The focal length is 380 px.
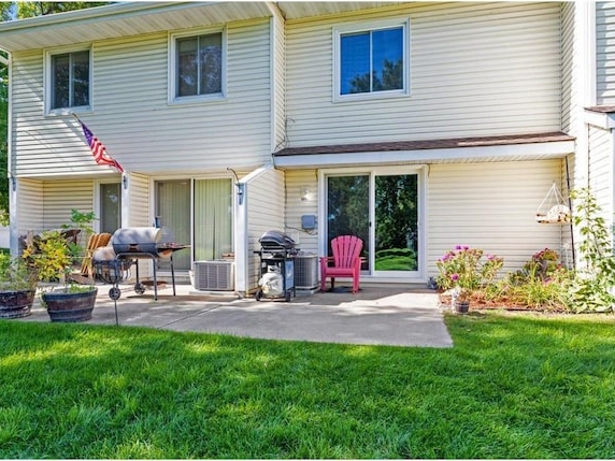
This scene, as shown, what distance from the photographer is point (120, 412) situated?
2.22 m

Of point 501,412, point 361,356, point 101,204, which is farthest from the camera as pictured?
point 101,204

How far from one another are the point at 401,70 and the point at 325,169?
2371mm

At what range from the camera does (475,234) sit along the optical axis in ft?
22.9

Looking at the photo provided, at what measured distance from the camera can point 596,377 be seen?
2562mm

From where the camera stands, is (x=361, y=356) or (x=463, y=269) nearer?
(x=361, y=356)

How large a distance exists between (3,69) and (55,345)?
13.1 meters

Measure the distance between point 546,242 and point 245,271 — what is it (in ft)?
17.3

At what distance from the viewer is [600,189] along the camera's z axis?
5.21m

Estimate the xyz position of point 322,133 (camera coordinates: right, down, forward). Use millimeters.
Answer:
(296, -1920, 7619)

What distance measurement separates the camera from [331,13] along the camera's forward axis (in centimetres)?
744

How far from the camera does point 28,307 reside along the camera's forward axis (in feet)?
16.1

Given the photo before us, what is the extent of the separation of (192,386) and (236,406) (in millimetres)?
434

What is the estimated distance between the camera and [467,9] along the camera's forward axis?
6.88m

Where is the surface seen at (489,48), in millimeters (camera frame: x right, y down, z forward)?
(3292, -3277, 6811)

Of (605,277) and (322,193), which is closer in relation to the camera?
(605,277)

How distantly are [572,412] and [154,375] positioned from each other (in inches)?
104

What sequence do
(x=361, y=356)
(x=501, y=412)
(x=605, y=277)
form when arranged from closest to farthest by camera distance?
(x=501, y=412) → (x=361, y=356) → (x=605, y=277)

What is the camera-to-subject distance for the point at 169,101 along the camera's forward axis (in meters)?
7.79

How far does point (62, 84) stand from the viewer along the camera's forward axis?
338 inches

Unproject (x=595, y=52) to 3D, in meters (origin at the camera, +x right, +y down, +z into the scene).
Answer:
(4.18, -2.59, 5.43)

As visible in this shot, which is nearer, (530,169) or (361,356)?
(361,356)

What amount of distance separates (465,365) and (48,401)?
2.77m
